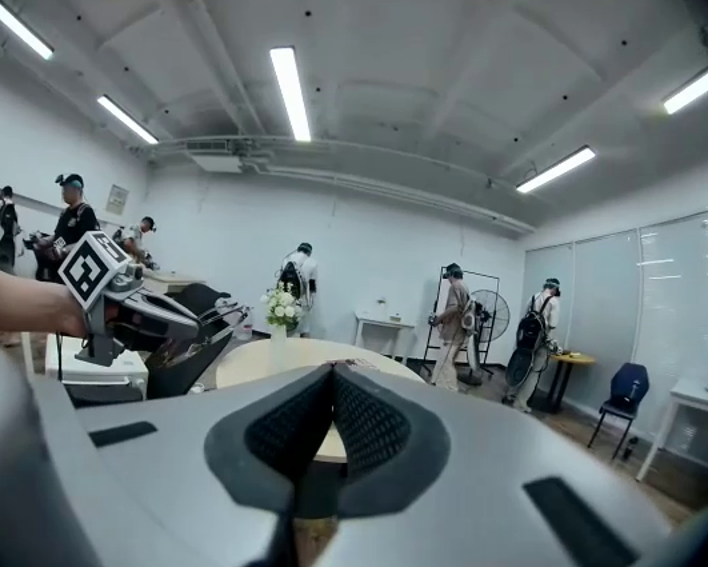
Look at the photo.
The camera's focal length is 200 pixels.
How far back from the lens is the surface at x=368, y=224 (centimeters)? Somewhere near 330.7 centimeters.
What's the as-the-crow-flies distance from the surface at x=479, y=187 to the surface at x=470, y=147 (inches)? 33.4 inches
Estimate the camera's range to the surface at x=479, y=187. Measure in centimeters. I'd say 329.1 centimeters.
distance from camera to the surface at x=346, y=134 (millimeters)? Looks like 2902 millimeters.
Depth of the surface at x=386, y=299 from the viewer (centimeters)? Close to 333.9 centimeters.
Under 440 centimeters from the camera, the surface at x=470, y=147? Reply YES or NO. YES
